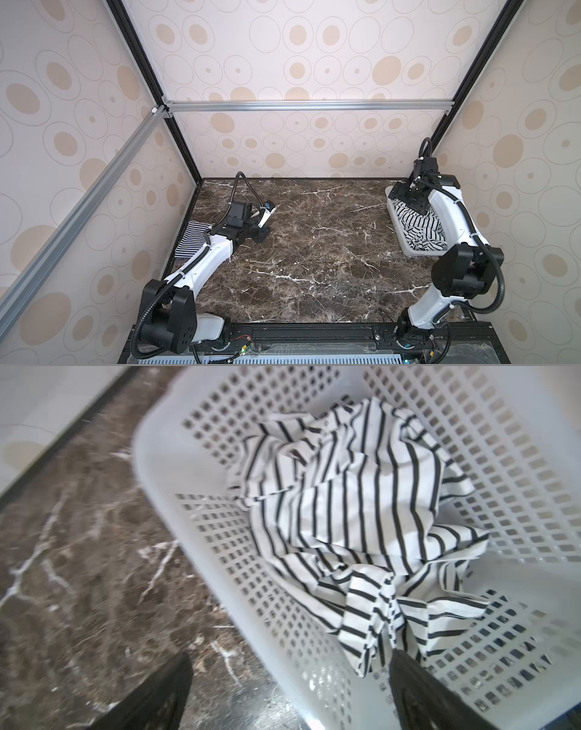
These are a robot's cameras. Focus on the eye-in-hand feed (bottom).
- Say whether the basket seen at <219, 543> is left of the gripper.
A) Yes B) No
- A
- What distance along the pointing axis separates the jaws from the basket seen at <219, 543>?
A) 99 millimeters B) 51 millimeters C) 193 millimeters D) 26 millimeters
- A
